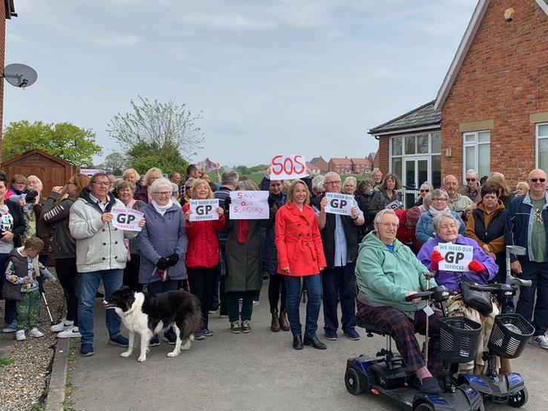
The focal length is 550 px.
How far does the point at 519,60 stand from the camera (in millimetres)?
14748

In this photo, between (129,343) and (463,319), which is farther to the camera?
(129,343)

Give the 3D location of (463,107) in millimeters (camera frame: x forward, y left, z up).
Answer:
(16797, -5950, 3076)

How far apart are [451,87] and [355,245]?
38.9 ft

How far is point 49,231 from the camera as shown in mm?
8208

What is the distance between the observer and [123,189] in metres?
7.51

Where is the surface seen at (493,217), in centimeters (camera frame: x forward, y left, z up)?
(679, -279, -15)

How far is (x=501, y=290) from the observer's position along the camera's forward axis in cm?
470

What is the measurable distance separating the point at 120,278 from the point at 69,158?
44144mm

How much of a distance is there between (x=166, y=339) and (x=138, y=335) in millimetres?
374

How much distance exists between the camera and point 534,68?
14.2 metres

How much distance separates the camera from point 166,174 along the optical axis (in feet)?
96.2

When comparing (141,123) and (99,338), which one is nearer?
(99,338)

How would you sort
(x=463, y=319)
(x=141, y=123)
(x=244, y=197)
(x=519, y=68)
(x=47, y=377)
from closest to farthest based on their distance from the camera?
1. (x=463, y=319)
2. (x=47, y=377)
3. (x=244, y=197)
4. (x=519, y=68)
5. (x=141, y=123)

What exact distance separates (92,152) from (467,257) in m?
46.8

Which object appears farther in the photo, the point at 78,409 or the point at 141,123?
the point at 141,123

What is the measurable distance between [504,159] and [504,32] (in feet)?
12.0

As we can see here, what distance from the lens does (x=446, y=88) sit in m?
17.2

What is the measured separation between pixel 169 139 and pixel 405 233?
91.1 feet

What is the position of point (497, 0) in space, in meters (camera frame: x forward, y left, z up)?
(15.50, -6.49, 5.96)

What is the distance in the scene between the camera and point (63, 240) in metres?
6.88

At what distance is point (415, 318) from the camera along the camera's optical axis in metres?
5.09

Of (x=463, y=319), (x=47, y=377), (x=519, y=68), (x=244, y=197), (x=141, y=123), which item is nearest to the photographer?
(x=463, y=319)
